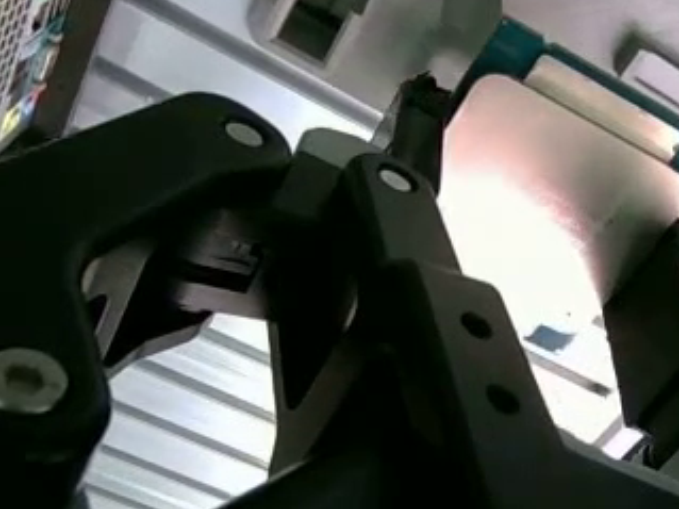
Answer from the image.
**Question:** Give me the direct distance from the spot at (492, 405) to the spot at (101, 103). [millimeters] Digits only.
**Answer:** 348

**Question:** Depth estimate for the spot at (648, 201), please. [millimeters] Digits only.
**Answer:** 145

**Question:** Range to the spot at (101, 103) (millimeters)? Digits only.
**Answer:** 396

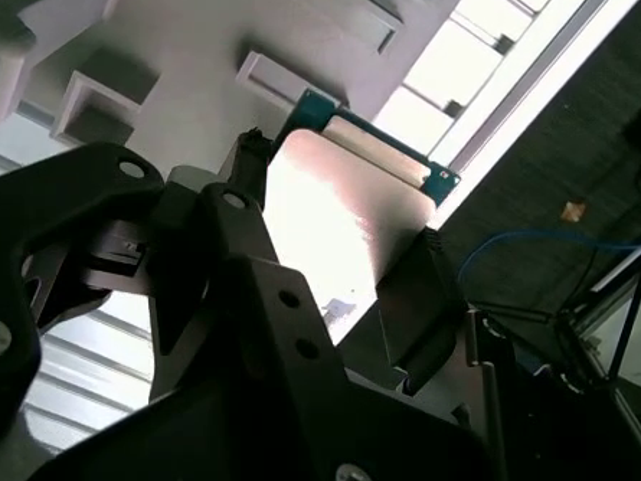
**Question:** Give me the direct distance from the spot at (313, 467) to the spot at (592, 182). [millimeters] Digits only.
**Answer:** 1339

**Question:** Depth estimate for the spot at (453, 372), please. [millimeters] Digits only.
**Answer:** 117

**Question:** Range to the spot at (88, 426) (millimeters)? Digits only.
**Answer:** 445

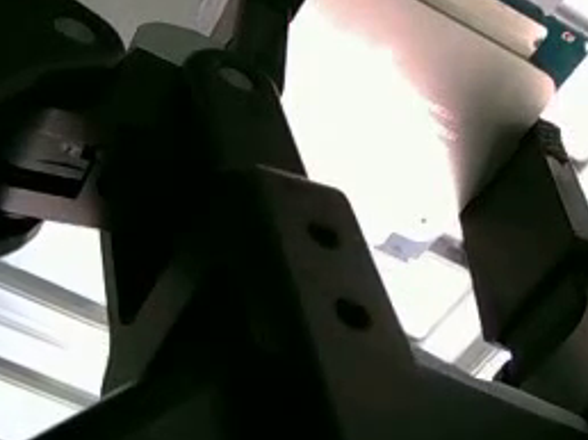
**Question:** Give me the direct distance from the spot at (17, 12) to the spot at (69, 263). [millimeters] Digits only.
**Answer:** 176

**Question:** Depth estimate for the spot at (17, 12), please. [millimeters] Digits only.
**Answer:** 107

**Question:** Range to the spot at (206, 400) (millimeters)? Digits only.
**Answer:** 78

